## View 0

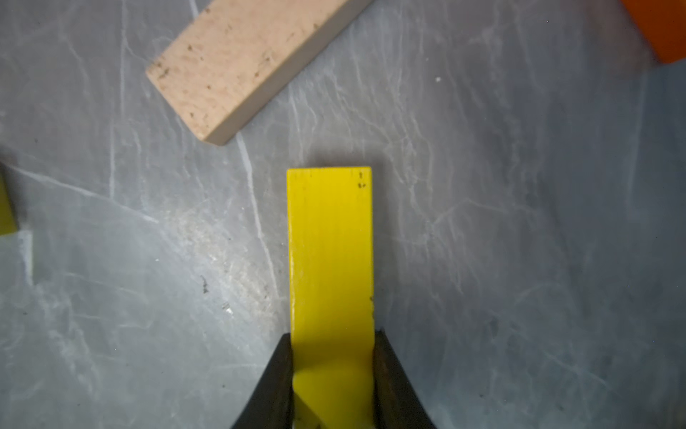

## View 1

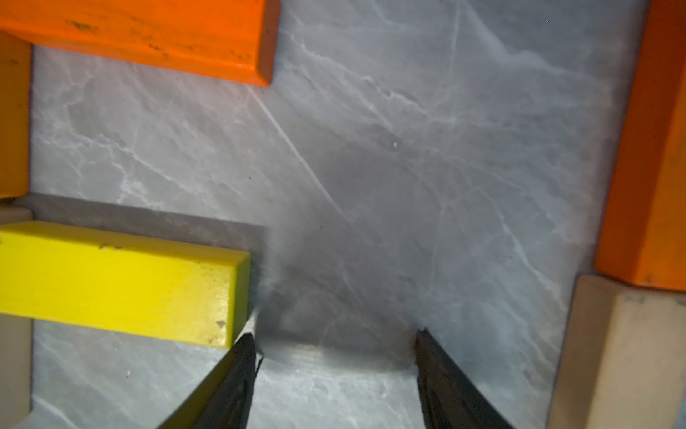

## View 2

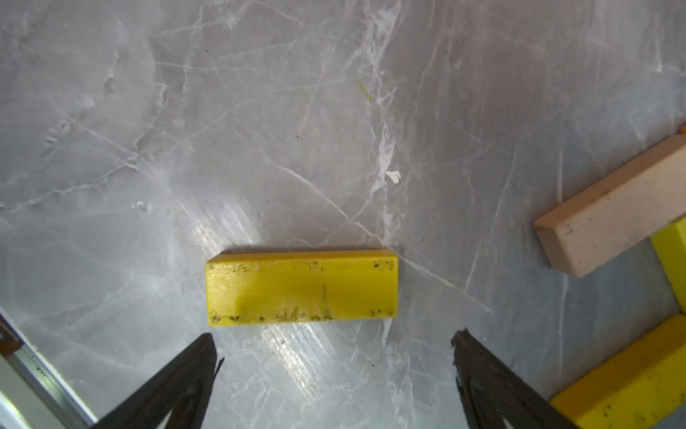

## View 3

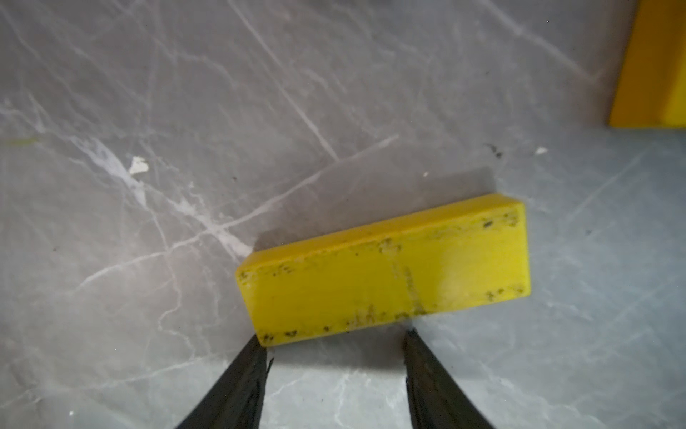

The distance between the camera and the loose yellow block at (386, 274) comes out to 2.9 inches.
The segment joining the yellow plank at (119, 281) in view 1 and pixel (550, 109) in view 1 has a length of 6.6 inches.
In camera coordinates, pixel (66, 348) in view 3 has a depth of 4.3 inches.
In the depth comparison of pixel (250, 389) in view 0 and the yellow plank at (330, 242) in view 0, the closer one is the yellow plank at (330, 242) in view 0.
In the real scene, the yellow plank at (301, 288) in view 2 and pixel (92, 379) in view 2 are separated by 4.7 inches, point to point.
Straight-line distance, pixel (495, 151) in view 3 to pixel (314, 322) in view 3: 3.1 inches.
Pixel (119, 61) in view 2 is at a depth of 4.4 inches.
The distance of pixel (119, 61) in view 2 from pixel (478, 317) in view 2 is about 8.7 inches.
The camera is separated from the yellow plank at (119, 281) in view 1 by 3.5 inches.
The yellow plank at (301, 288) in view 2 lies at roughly 4.4 inches from the camera.
